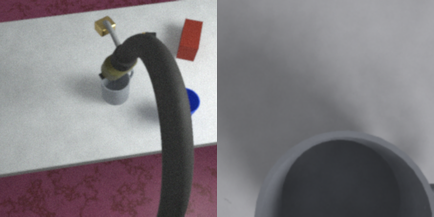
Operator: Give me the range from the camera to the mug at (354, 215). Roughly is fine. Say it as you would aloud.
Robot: ten inches
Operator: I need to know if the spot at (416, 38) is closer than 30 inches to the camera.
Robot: yes
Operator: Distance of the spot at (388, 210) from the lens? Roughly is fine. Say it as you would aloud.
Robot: ten inches
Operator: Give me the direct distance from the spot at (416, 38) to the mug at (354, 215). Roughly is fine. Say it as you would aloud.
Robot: five inches
